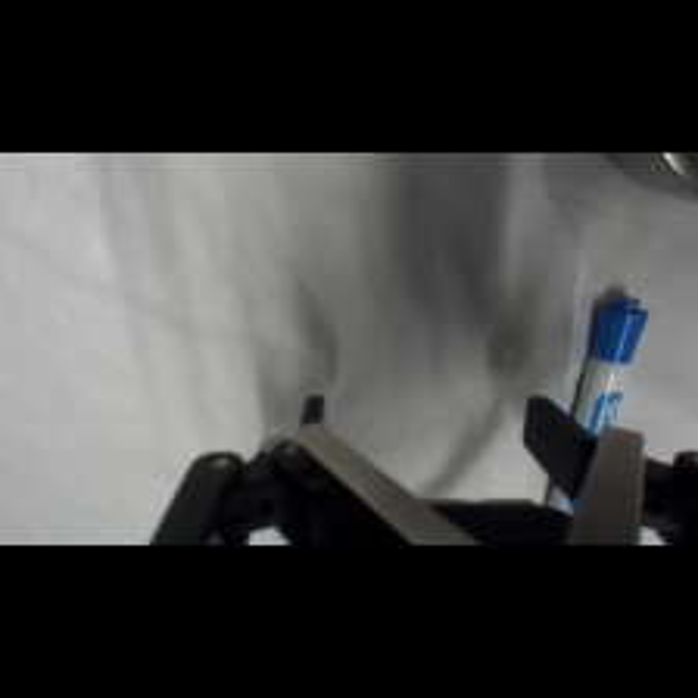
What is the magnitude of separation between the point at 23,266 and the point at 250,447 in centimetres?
14.9

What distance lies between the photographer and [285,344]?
19.6 cm

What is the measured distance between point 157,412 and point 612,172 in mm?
254

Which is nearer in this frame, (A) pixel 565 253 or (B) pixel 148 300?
(A) pixel 565 253

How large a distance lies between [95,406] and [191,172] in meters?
0.141

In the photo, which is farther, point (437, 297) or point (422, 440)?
point (422, 440)

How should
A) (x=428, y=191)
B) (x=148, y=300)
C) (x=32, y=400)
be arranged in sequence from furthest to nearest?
(x=32, y=400), (x=148, y=300), (x=428, y=191)

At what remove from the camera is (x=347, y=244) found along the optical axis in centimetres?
17.8

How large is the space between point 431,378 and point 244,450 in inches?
4.48

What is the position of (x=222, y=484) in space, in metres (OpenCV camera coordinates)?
(-0.031, 0.032, 0.091)

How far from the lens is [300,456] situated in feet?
0.337

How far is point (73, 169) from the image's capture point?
17.6cm

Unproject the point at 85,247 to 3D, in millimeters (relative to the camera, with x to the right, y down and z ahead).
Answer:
(-131, -53, 187)

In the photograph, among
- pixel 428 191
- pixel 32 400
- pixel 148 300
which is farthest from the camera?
pixel 32 400

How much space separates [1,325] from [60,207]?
77 millimetres

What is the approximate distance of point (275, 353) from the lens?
0.648ft

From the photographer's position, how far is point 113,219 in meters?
0.182

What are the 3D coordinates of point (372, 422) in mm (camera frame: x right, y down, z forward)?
(12, 38, 206)

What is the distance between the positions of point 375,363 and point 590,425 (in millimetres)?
111

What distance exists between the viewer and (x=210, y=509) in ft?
0.271

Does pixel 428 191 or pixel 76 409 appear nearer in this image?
pixel 428 191

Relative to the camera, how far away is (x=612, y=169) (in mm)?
161

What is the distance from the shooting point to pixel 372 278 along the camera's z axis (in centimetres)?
18.2
